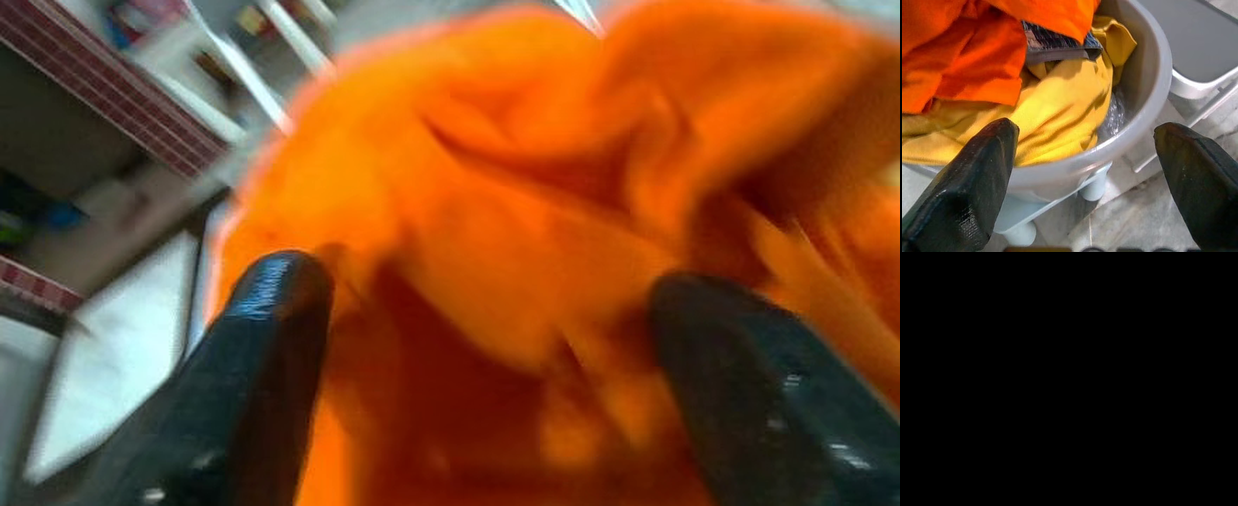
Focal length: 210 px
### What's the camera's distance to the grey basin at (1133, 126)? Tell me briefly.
About 16.6 cm.

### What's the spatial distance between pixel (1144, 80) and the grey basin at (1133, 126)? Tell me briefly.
Approximately 12.2 cm.

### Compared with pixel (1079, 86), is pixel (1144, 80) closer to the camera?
no

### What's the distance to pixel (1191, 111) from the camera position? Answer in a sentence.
It's 90.7 cm away.

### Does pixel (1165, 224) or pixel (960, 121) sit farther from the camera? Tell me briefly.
Looks like pixel (1165, 224).

